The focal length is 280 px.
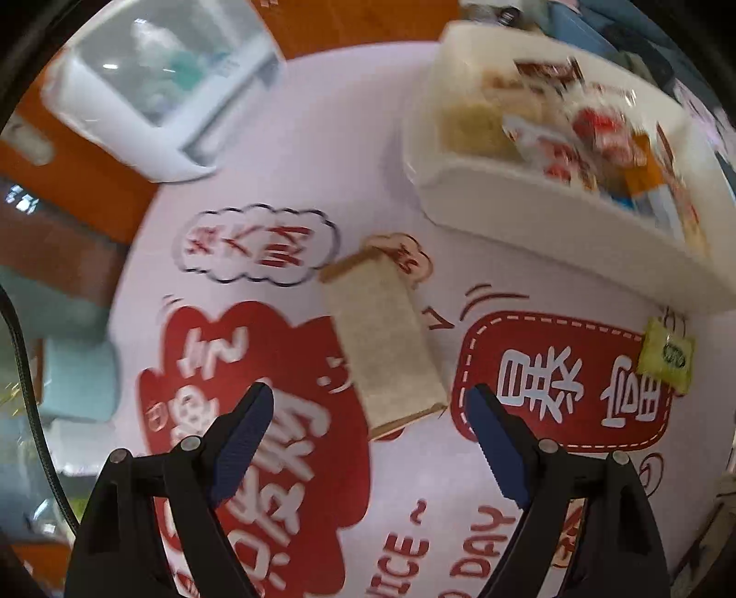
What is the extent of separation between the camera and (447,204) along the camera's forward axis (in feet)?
0.554

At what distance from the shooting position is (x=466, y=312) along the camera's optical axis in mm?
189

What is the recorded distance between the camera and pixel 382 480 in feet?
0.566

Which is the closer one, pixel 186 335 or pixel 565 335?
pixel 565 335

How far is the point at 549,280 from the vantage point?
7.00 inches

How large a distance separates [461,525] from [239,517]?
0.189m

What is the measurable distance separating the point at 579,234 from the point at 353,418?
19.3 cm

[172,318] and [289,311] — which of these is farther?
[172,318]

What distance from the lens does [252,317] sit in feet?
0.754

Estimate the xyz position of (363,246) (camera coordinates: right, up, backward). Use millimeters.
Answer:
(-2, 51, -220)

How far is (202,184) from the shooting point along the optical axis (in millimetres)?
305

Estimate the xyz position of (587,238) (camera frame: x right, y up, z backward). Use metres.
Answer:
(0.136, 0.045, -0.130)

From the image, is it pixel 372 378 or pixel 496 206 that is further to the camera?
pixel 372 378

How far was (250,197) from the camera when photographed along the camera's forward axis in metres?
0.270

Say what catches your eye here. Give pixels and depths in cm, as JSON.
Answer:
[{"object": "long tan wrapped slab", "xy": [387, 345], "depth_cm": 18.3}]

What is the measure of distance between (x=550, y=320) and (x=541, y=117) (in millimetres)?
170

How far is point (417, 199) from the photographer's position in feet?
0.721

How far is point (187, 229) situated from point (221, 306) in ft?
0.445
